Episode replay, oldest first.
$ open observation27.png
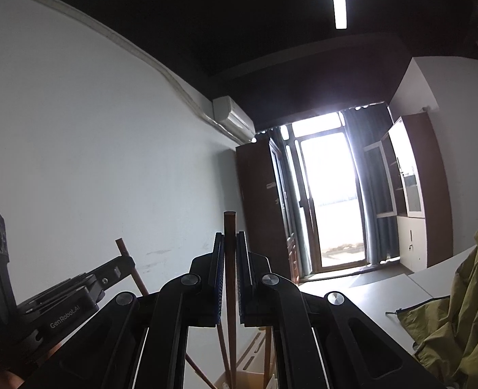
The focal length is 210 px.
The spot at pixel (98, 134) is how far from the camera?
0.83 meters
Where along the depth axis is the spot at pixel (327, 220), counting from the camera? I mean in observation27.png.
3.04 meters
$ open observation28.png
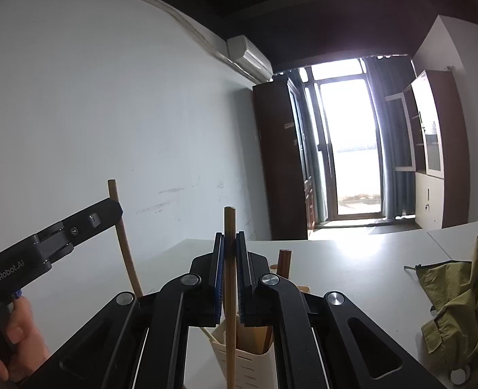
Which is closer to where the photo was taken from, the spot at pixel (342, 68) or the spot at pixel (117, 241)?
The spot at pixel (117, 241)
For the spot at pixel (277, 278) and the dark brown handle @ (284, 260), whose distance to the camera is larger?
The dark brown handle @ (284, 260)
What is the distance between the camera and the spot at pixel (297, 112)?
2.21 meters
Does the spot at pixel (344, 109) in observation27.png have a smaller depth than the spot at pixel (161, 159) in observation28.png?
No
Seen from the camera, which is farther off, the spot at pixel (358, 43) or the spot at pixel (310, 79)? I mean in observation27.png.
The spot at pixel (310, 79)
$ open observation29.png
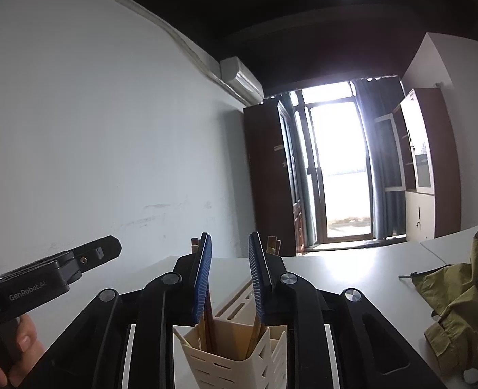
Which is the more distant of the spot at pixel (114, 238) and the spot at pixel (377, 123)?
The spot at pixel (377, 123)
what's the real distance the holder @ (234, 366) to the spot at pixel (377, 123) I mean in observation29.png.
3.16 meters
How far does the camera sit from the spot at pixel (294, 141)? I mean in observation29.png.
2.91 meters
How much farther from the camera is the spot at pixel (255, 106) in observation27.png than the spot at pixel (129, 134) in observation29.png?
1.90 meters
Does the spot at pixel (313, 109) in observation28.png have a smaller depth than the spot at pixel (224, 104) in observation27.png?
No
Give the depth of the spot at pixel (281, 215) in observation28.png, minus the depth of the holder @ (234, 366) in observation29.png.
2.19 meters
